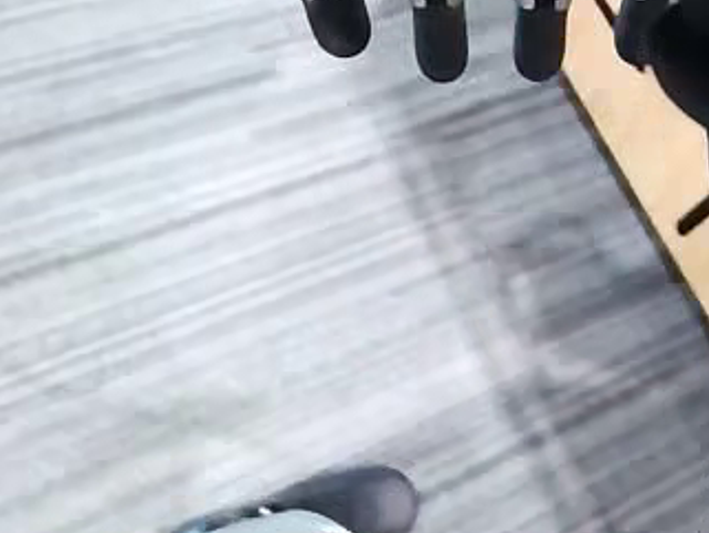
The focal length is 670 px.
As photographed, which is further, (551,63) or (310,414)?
(310,414)

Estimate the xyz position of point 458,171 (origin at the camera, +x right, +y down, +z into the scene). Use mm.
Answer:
(109, -102, 694)

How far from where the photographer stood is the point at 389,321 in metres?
0.64

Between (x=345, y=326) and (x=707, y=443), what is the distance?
1.211 feet

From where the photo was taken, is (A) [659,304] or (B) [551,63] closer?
(B) [551,63]

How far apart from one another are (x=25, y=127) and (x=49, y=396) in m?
0.27

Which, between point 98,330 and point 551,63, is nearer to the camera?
point 551,63

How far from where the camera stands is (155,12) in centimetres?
76.9

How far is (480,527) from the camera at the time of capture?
22.91 inches

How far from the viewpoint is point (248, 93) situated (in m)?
0.73

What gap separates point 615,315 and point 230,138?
0.43 m

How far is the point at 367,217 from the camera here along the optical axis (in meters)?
0.68

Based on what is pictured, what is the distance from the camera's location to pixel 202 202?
690 millimetres

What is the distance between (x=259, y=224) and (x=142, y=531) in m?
0.28

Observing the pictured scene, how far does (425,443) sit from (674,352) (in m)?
0.27

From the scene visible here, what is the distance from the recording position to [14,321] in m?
0.66

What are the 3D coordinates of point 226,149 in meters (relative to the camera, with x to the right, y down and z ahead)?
(-0.125, -0.120, 0.708)

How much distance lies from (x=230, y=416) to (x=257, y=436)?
0.03m

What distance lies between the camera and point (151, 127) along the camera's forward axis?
719 mm

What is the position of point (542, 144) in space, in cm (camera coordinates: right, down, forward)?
(20.5, -13.6, 70.1)

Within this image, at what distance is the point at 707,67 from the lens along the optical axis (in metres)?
0.06
